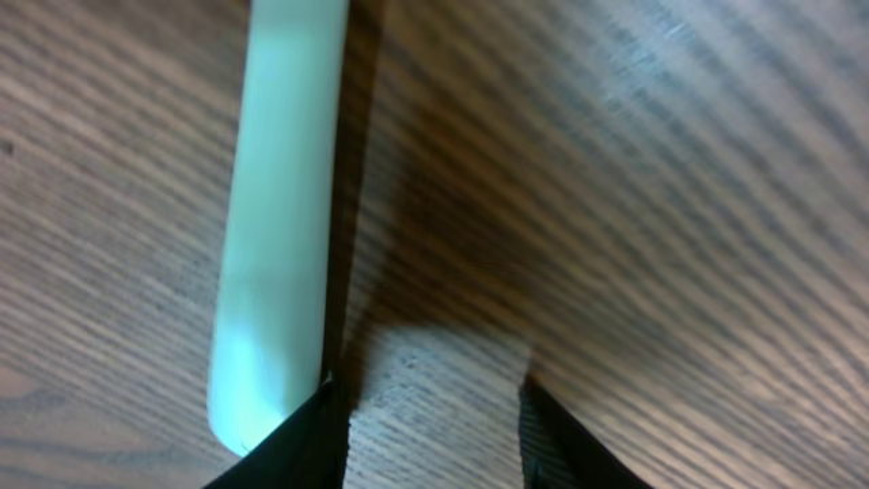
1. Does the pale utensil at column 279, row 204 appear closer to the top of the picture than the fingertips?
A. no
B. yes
B
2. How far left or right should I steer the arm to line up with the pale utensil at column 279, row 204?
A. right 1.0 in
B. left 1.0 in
B
